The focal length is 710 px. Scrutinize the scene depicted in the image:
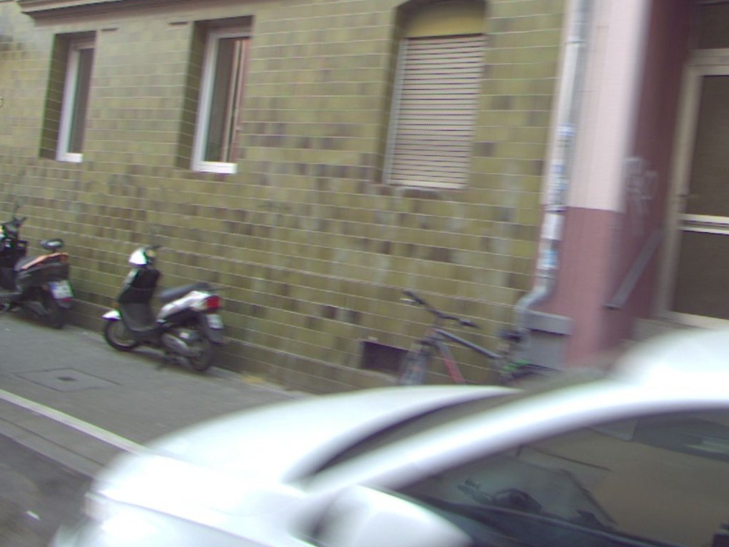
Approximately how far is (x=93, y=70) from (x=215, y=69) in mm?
1786

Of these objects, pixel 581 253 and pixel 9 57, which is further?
pixel 9 57

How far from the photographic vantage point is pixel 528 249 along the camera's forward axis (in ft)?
17.7

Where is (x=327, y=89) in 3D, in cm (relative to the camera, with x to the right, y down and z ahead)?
(-33, -167, 676)

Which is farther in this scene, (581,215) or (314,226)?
(314,226)

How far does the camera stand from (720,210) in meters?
5.78

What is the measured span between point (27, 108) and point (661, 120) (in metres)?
8.11

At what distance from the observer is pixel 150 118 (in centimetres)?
835

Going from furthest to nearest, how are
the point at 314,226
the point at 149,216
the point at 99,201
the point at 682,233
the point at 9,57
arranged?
the point at 9,57
the point at 99,201
the point at 149,216
the point at 314,226
the point at 682,233

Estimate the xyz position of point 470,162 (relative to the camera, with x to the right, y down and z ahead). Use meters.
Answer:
(0.90, -0.90, 5.93)

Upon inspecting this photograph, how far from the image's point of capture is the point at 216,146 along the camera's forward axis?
8379 mm

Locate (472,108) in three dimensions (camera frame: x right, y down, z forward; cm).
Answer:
(95, -137, 605)

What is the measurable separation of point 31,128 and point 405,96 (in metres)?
5.80

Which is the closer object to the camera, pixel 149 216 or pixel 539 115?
pixel 539 115

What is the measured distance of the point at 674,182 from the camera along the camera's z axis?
19.7ft

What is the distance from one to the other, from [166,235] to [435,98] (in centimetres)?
348

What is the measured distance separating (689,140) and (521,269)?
2045 millimetres

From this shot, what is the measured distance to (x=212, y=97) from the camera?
8232 mm

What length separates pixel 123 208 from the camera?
857 centimetres

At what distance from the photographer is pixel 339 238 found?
259 inches

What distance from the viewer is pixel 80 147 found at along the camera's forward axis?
33.4 ft

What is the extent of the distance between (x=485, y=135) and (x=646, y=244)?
164cm

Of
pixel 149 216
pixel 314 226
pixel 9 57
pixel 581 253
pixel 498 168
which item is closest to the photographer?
pixel 581 253
